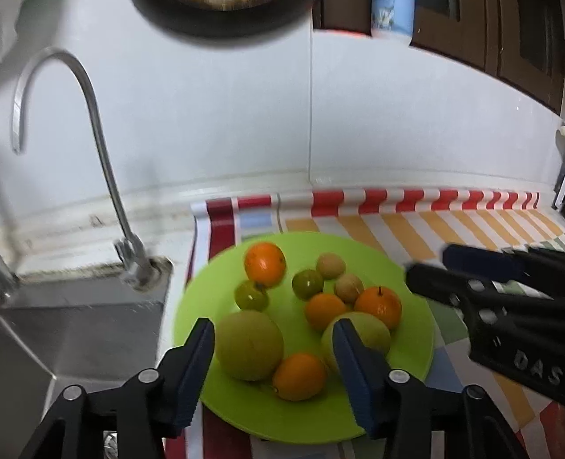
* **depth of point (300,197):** 14in.
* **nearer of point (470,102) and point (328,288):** Point (328,288).
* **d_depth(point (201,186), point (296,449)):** 8in.
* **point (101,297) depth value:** 11in.
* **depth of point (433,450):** 5in.
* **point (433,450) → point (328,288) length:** 7in.
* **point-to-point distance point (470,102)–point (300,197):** 13in.
